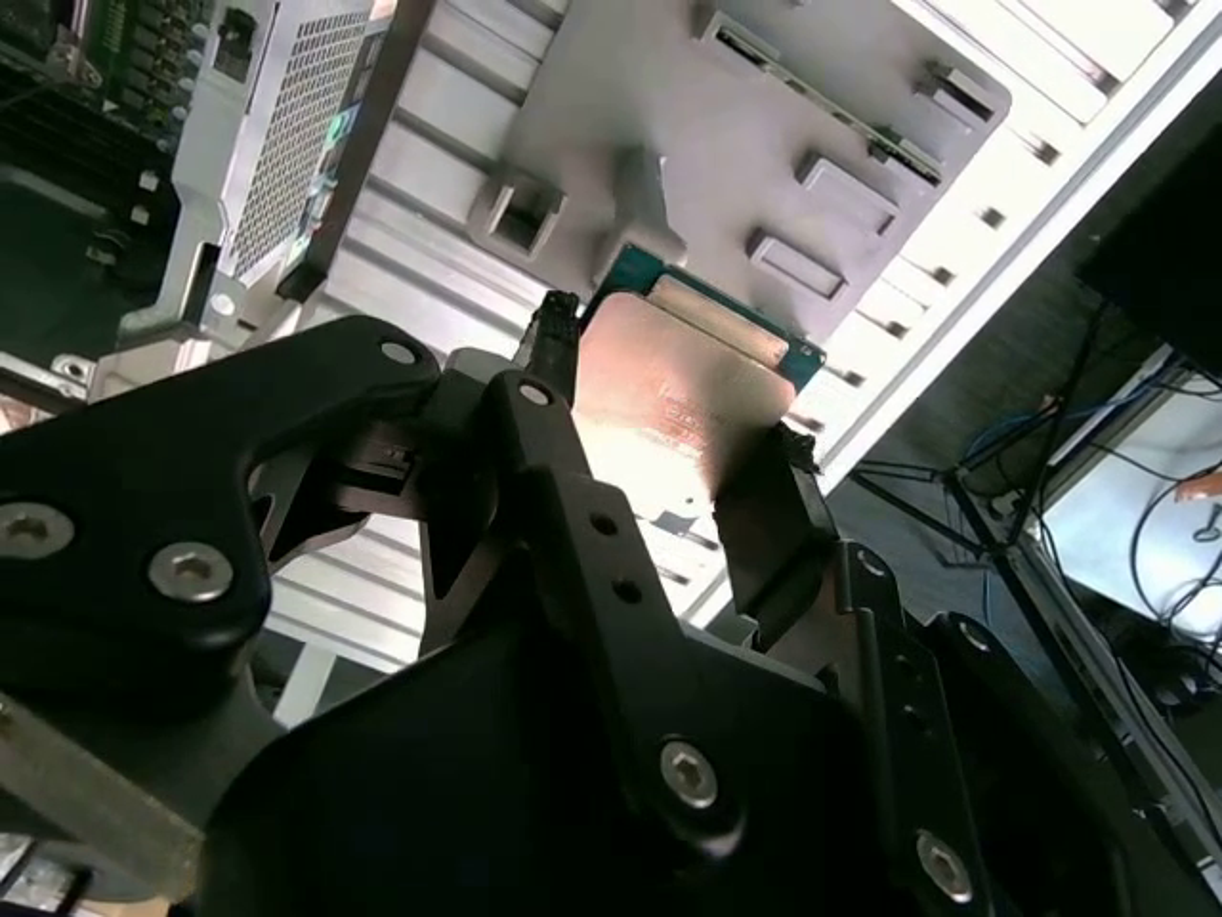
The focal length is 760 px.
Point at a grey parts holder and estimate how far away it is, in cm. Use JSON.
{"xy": [766, 144], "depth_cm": 39.5}
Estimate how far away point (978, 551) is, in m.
1.21
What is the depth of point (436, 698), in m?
0.07
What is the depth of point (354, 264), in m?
0.44
